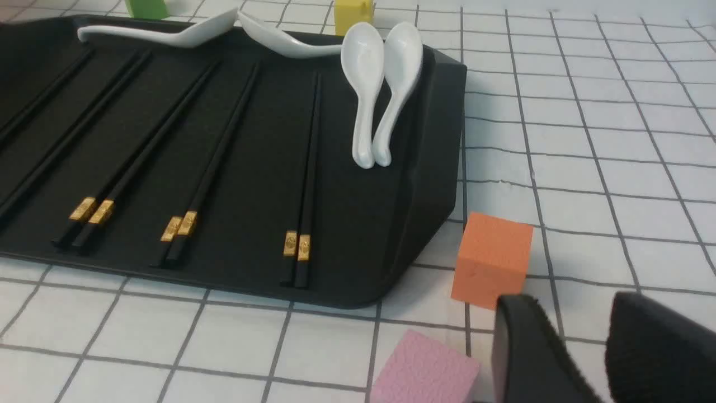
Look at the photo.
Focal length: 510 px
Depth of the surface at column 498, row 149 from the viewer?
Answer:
Approximately 40.4 cm
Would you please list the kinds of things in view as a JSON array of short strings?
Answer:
["black tray", "black chopsticks", "white spoons", "orange block", "pink block", "yellow block", "green block", "white surface with a dark grid", "black gripper fingers"]
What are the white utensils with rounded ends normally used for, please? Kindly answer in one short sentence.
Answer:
They are normally used for scooping up and eating soup or other food.
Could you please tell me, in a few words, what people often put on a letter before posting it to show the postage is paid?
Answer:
A postage stamp
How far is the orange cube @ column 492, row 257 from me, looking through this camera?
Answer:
Approximately 26.9 cm
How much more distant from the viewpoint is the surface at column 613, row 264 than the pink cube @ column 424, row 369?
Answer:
Approximately 8.4 cm
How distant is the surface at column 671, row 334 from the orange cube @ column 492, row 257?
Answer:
Approximately 18.1 cm
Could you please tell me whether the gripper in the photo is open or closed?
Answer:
It looks open
